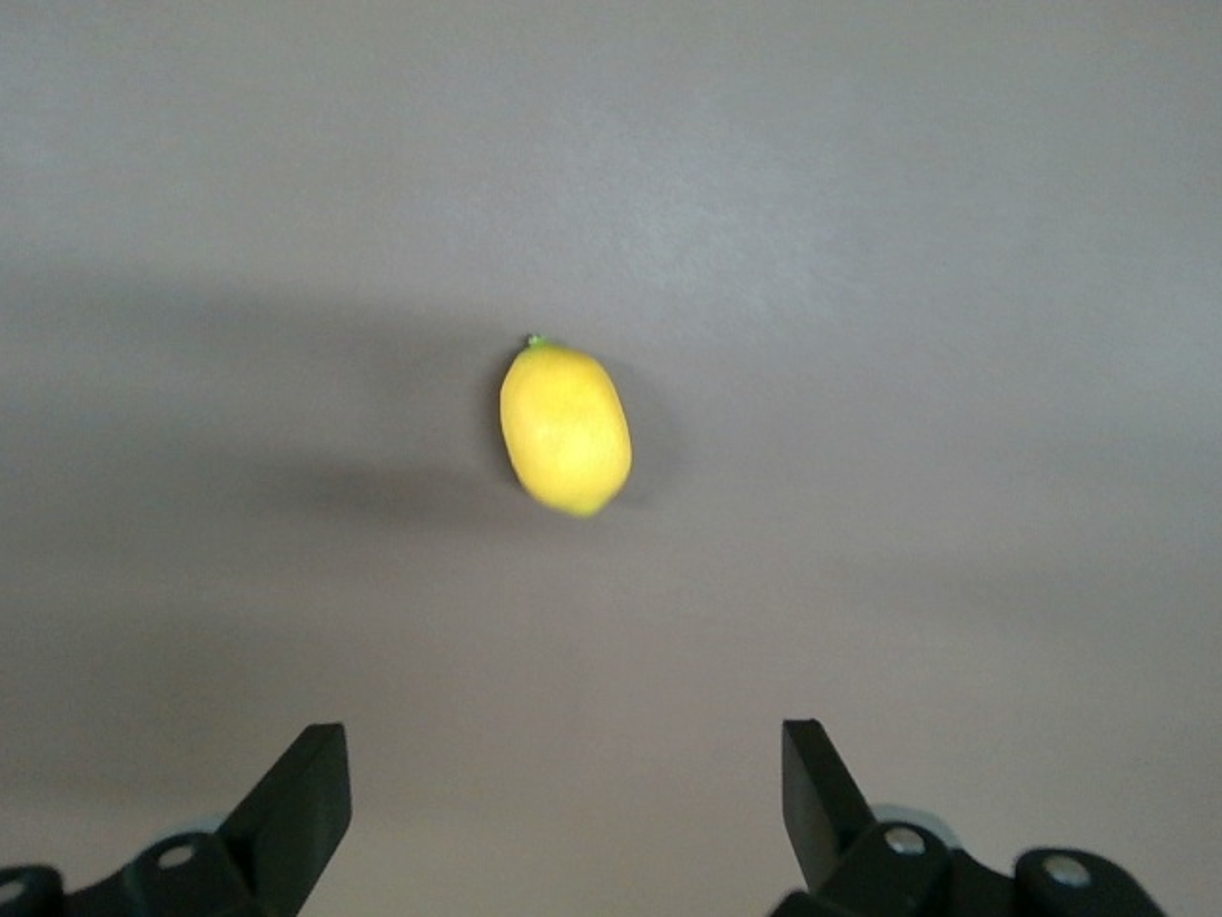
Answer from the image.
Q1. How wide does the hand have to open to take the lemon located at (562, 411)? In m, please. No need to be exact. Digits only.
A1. 0.06

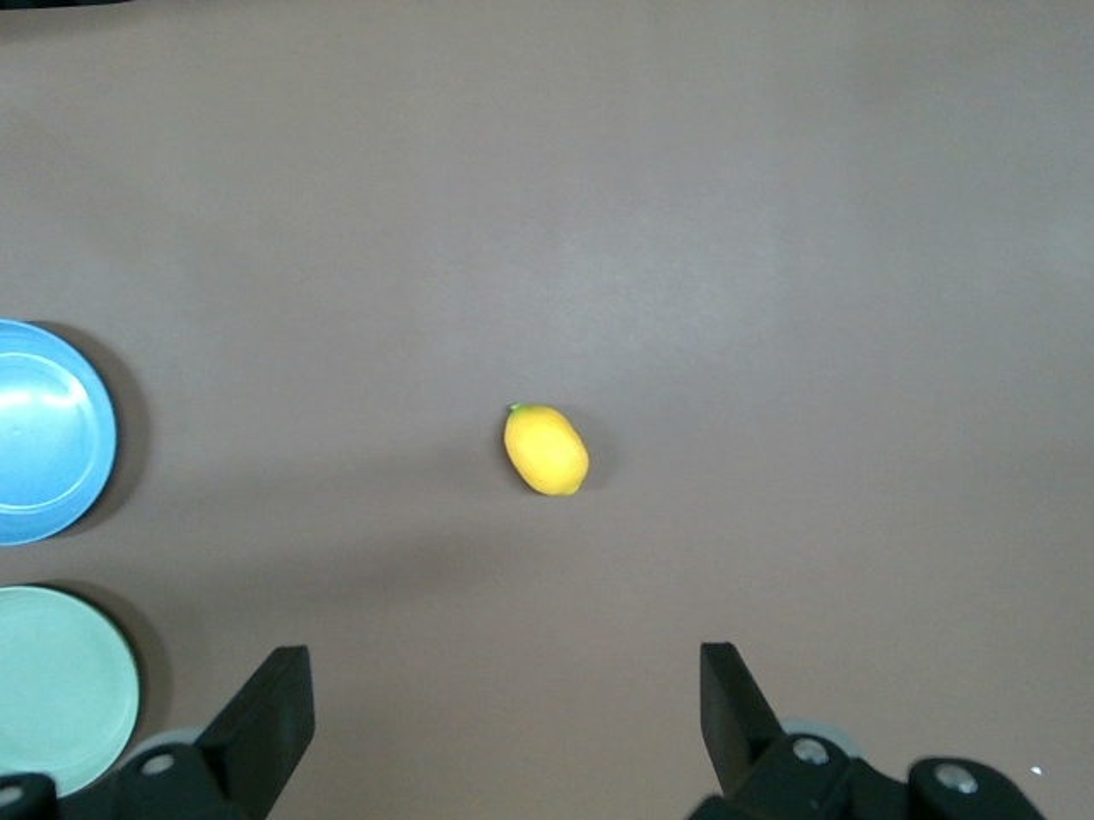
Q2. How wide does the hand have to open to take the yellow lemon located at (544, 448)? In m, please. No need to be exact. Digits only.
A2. 0.07

